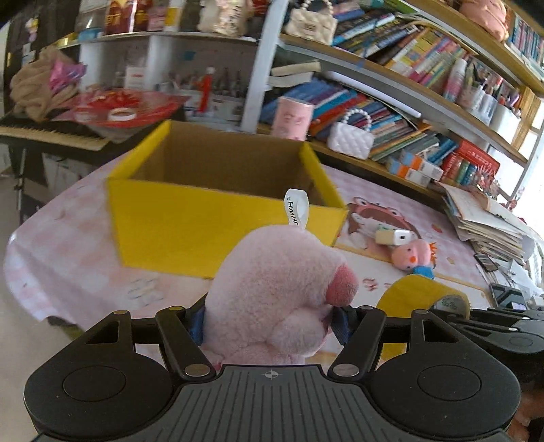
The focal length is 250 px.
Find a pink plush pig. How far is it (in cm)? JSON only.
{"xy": [272, 295], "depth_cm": 10.3}
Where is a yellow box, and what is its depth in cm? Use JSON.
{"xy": [208, 174], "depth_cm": 42.6}
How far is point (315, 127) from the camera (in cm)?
71.6
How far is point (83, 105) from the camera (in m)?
0.550
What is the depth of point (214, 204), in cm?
22.5
